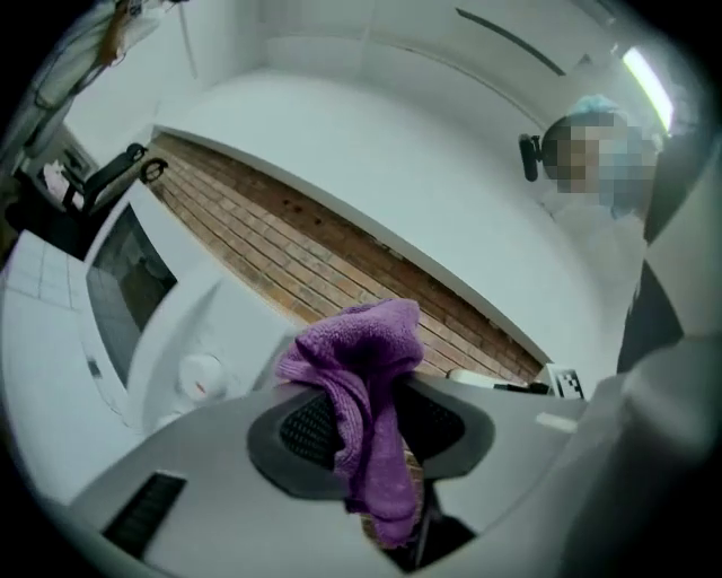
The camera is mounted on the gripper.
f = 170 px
Range to the spot at (317, 305)?
[A] 119 cm [B] 62 cm
B

Range to the cloth seen at (368, 373)?
[A] 16 cm [B] 10 cm
B

Range to the spot at (433, 163)?
[A] 365 cm [B] 37 cm [C] 170 cm [D] 79 cm
D

Range to the spot at (302, 242)?
[A] 139 cm [B] 68 cm
B

Range to the spot at (343, 169)?
[A] 33 cm [B] 65 cm
B

Range to the spot at (292, 187)?
[A] 69 cm [B] 145 cm [C] 33 cm [D] 16 cm
A

The spot at (377, 210) further away than the spot at (292, 209)?
[A] Yes [B] No
B

How much is the distance from the spot at (377, 210) to the spot at (302, 242)?
[A] 22 cm [B] 33 cm
B

